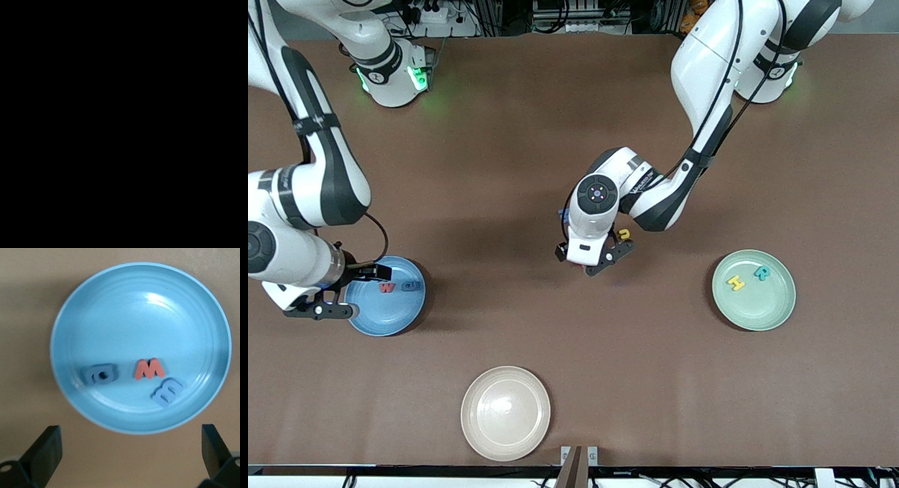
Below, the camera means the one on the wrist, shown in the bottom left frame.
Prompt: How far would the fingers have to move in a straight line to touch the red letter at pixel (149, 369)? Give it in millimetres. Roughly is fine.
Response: 122

